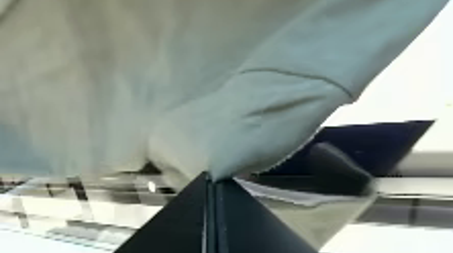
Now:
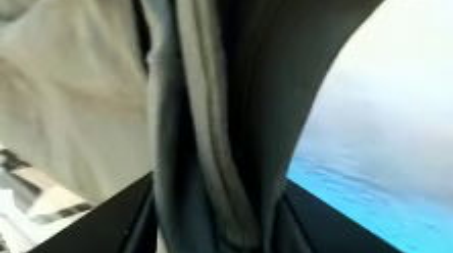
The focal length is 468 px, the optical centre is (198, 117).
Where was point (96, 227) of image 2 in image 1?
on the gripper
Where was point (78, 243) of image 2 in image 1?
on the gripper
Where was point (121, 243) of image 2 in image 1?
on the gripper
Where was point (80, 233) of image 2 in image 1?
on the gripper
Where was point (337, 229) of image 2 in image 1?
on the gripper
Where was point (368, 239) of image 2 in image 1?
on the gripper
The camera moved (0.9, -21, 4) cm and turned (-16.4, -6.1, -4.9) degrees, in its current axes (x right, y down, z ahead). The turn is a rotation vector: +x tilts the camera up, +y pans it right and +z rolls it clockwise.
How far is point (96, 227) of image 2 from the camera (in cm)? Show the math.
Same point in image 1: it moves with the camera, so can't triangulate
Estimated depth ~ 12.0 cm
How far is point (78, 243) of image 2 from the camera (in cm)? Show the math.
Same point in image 1: it moves with the camera, so can't triangulate
Estimated depth ~ 11.1 cm
